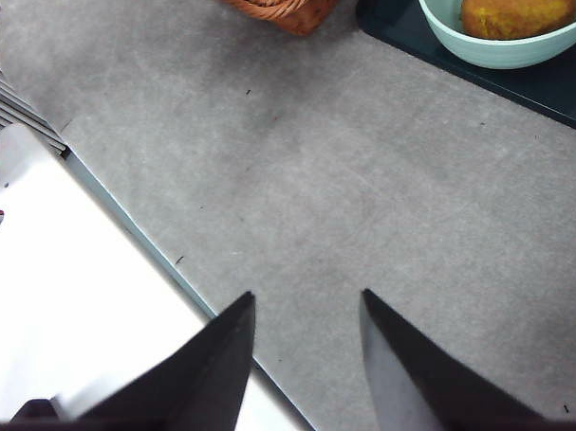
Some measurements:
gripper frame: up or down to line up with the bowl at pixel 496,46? Move the gripper up.
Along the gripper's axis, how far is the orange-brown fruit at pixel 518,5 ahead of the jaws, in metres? Estimated 0.191 m.
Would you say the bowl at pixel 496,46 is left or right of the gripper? Right, as far as I can tell.
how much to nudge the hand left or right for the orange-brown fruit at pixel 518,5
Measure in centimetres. Maybe 13.3 cm to the right.
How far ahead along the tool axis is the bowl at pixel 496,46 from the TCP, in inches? Around 6.4 in forward.
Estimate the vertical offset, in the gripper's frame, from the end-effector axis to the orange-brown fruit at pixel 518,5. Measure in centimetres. It's 9.0 cm up in the gripper's frame.
